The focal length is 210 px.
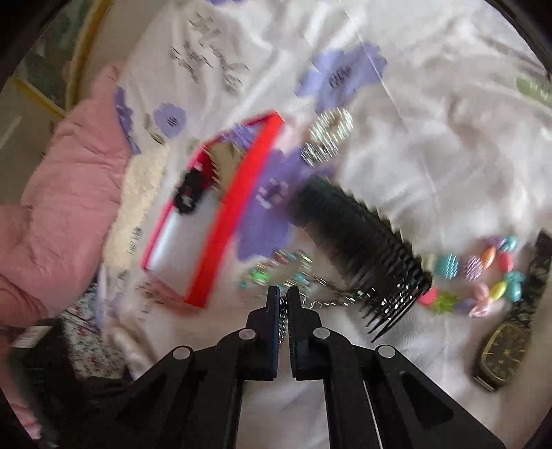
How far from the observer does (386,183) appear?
0.146 metres

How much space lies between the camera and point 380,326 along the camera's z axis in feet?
0.347

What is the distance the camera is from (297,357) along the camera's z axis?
72 millimetres

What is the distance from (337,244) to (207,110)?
0.530 m

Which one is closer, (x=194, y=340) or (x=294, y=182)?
(x=194, y=340)

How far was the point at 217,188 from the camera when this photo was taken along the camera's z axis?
326mm

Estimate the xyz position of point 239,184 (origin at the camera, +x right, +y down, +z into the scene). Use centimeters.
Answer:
(-4.8, -6.3, 24.3)

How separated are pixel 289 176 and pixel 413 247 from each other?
0.166 meters

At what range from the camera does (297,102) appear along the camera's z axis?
297mm

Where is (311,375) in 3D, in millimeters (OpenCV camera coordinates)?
(12, 52, 68)

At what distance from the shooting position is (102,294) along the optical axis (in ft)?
1.758

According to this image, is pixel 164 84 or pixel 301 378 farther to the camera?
pixel 164 84

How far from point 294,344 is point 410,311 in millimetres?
70

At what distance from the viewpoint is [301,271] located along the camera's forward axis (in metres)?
0.169

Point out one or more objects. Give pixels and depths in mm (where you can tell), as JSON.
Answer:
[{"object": "coloured bead bracelet", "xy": [480, 273]}, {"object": "pink pillow", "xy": [62, 207]}, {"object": "black comb", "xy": [359, 242], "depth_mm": 127}, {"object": "wristwatch", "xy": [504, 352]}]

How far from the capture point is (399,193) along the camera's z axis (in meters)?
0.135

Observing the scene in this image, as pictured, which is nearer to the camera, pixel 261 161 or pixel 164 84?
pixel 261 161

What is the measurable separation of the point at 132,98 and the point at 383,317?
0.846 m
